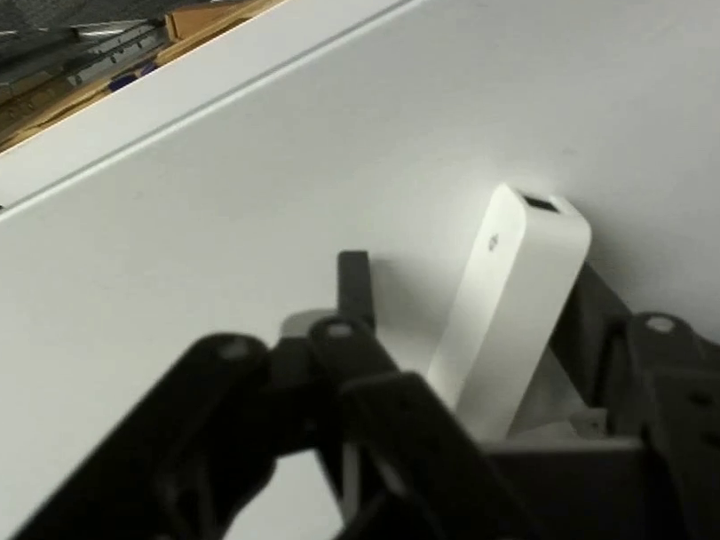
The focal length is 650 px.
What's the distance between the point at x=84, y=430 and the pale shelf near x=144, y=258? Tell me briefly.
The 3D distance between the point at x=84, y=430 and the pale shelf near x=144, y=258 comes to 5.9 cm.
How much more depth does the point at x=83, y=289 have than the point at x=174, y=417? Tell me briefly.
The point at x=83, y=289 sits deeper in the scene than the point at x=174, y=417, by 6.4 cm.
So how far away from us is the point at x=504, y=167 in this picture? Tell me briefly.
The point at x=504, y=167 is at a depth of 15.8 cm.
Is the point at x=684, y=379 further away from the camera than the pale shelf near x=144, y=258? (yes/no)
No
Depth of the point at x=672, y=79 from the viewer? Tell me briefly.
The point at x=672, y=79 is at a depth of 15.0 cm.
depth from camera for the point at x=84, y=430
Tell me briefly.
The distance between the lens and the point at x=84, y=430 is 18.6 cm.
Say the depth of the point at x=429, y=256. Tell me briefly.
The point at x=429, y=256 has a depth from the camera of 16.7 cm.
